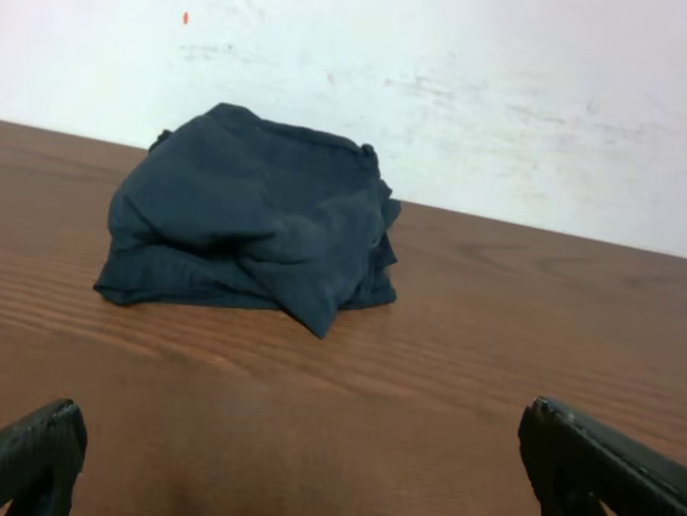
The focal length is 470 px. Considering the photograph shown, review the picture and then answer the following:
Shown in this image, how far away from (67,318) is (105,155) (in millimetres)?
304

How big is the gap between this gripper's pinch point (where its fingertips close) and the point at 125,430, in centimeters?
20.7

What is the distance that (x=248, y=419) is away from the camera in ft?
0.93

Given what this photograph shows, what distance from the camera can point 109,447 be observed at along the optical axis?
0.799ft

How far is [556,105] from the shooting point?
557 millimetres

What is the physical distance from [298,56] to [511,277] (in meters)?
0.34

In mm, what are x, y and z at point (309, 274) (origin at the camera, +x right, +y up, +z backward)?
(-26, -12, -352)

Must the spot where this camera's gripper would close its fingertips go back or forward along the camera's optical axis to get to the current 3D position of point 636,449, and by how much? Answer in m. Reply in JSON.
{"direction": "back", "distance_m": 0.022}

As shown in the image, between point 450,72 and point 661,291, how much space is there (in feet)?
1.14

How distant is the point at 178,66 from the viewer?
21.09 inches

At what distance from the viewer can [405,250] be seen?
0.51 m

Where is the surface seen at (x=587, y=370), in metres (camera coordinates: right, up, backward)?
(0.202, -0.094, -0.403)

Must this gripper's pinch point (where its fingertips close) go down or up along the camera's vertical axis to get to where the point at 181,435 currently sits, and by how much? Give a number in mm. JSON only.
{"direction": "down", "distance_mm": 69}

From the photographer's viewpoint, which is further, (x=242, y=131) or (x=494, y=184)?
(x=494, y=184)

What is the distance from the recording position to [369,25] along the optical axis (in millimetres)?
514

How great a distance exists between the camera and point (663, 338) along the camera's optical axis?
0.47 meters

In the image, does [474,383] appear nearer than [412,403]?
No

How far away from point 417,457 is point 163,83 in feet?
1.63

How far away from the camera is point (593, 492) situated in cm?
7.8

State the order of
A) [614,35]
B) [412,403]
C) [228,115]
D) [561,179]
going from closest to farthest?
1. [412,403]
2. [228,115]
3. [614,35]
4. [561,179]

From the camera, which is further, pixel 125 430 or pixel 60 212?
pixel 60 212

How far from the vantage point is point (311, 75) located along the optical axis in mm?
542

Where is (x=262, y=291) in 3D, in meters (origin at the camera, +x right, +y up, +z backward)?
(-0.065, -0.027, -0.364)

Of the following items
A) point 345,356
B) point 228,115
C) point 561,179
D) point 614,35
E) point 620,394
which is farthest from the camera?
point 561,179

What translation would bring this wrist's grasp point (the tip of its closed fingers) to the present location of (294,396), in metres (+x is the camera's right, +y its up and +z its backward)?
(-0.024, -0.058, -0.212)

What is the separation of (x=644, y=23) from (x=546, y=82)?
0.346 feet

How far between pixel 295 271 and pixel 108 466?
6.94 inches
